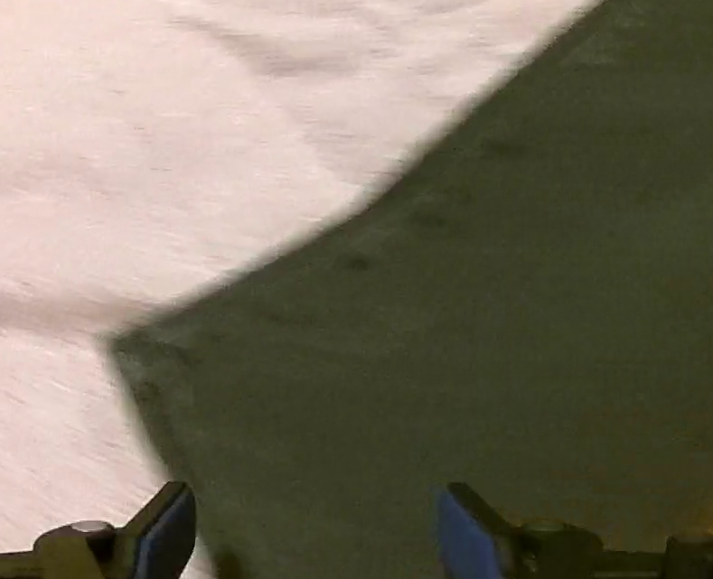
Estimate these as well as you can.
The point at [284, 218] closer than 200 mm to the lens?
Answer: No.
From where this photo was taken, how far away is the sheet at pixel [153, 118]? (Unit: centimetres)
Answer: About 27.5 cm.
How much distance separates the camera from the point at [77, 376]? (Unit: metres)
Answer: About 0.237 m.
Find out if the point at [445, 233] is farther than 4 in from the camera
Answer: Yes.
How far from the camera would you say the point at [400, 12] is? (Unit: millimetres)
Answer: About 268 mm.
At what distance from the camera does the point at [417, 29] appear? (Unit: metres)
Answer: About 0.263 m.
